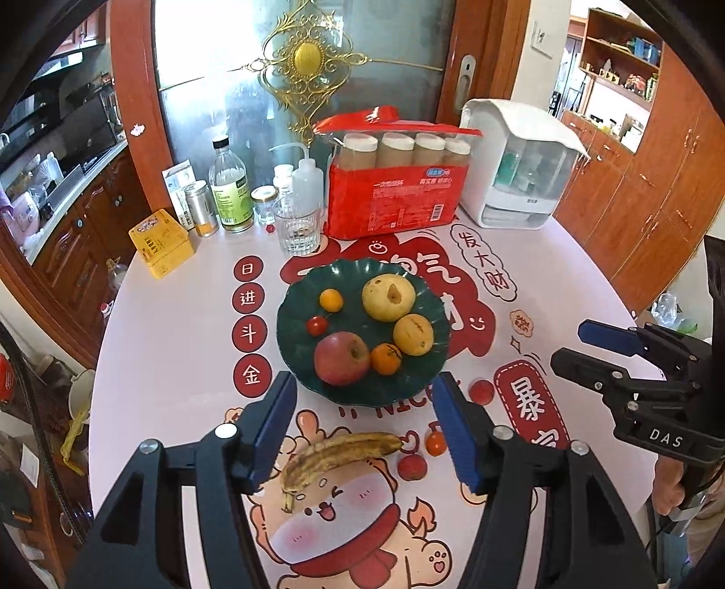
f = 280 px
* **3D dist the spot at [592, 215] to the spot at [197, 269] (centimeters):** 226
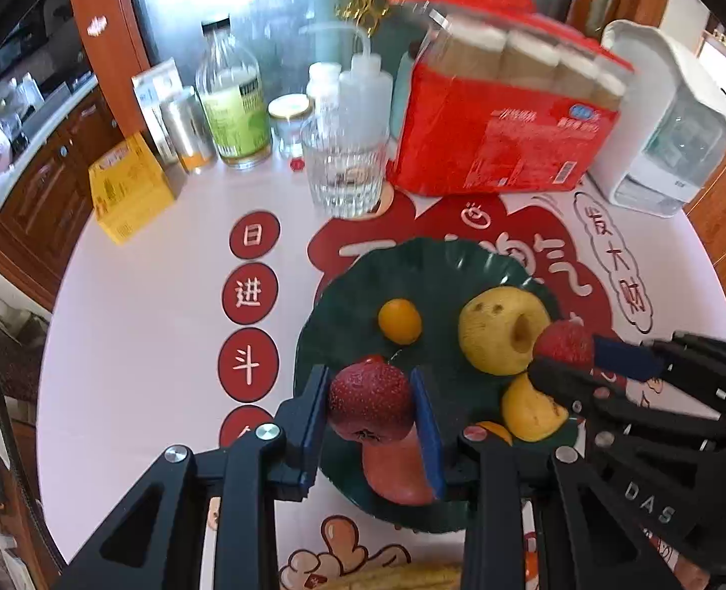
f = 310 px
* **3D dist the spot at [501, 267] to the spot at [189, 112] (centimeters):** 38
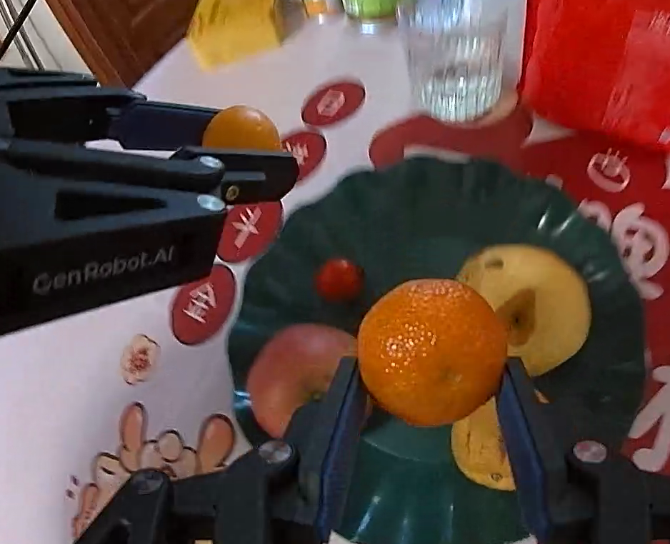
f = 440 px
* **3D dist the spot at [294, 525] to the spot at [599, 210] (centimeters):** 28
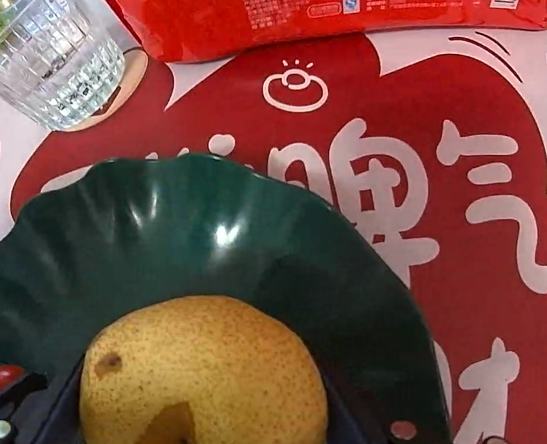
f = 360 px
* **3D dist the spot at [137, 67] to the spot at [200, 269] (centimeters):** 15
